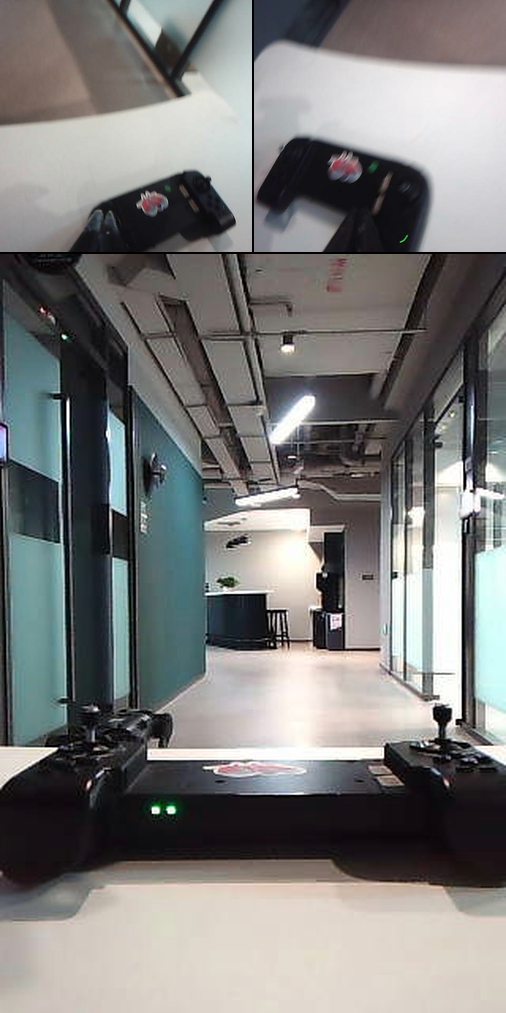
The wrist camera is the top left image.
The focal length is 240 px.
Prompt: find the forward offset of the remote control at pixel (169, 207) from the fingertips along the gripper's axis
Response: Approximately 0.191 m.

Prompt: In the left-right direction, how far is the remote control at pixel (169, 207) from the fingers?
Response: 0.072 m right or so.

